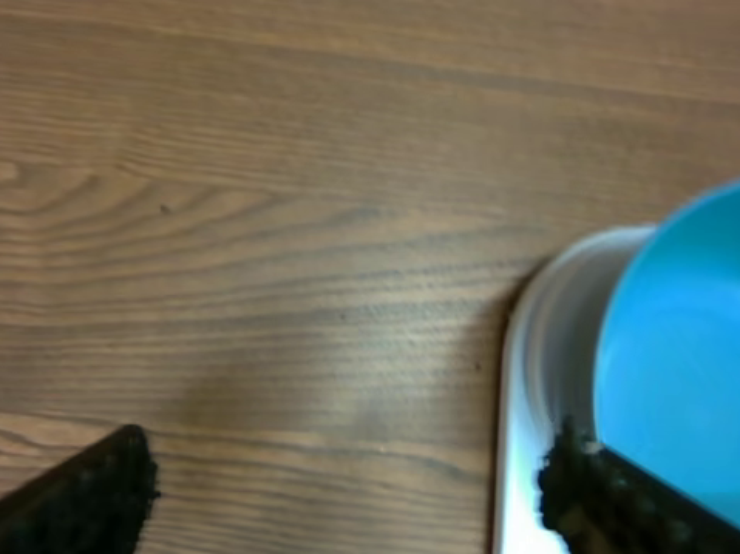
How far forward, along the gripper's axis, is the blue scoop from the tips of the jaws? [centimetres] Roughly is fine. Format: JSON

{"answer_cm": 11}

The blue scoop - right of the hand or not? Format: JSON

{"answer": true}

